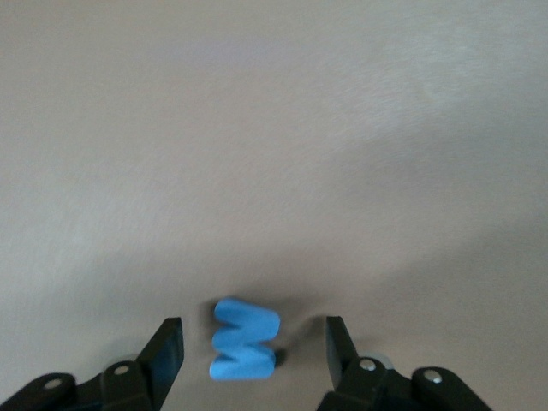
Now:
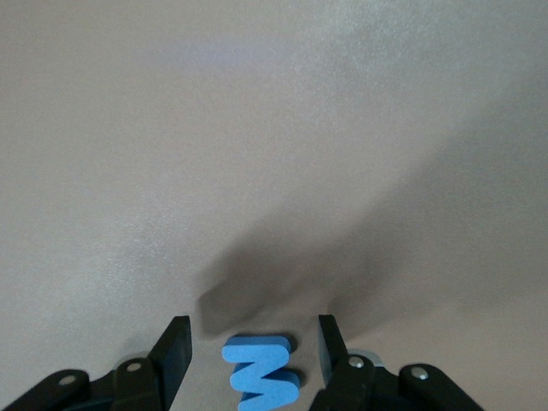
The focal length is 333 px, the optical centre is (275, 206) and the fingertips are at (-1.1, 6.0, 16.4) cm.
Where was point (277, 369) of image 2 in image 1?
[263, 340]
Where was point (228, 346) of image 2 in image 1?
[217, 306]
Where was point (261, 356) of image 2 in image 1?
[250, 324]
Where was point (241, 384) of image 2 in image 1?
[223, 345]
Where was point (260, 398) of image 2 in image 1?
[235, 364]
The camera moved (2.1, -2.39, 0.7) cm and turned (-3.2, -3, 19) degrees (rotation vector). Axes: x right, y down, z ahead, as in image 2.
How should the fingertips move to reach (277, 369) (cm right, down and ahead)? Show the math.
Same point in image 1: (263, 340)
Lens distortion: small
Without the rotation = (263, 340) rotated by (3.2, 3, -19) degrees = (321, 313)
Parallax in y = 313 - 369 = -56 px
Pixels from centre = 313 - 206 = 107 px
Depth = (focal length × move down - pixels from centre × move ahead) / parallax = (333 × (-2.39) - 107 × 0.7) / (-56) = (-795.87 - 74.9) / (-56) = -870.77 / (-56) = 15.5 cm
Right of the camera = (x - centre x) × depth / focal length = (277 - 275) × 15.5 / 333 = 0.1 cm
Down from the camera = (y - centre y) × depth / focal length = (369 - 206) × 15.5 / 333 = 7.6 cm
Offset = (right, down, depth) - fingertips = (0.1, 7.6, 15.5) - (-1.1, 6.0, 16.4) = (1.2, 1.6, -0.9) cm
Is that point where the fingertips would close? maybe
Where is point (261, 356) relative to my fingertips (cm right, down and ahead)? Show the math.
Same point in image 1: (250, 324)
Lens distortion: small
Without the rotation = (250, 324) rotated by (3.2, 3, -19) degrees = (303, 303)
Parallax in y = 303 - 356 = -53 px
Pixels from centre = 303 - 206 = 97 px
Depth = (focal length × move down - pixels from centre × move ahead) / parallax = (333 × (-2.39) - 97 × 0.7) / (-53) = (-795.87 - 67.9) / (-53) = -863.77 / (-53) = 16.3 cm
Right of the camera = (x - centre x) × depth / focal length = (261 - 275) × 16.3 / 333 = -0.7 cm
Down from the camera = (y - centre y) × depth / focal length = (356 - 206) × 16.3 / 333 = 7.3 cm
Offset = (right, down, depth) - fingertips = (-0.7, 7.3, 16.3) - (-1.1, 6.0, 16.4) = (0.4, 1.3, -0.1) cm
Is that point where the fingertips would close? maybe
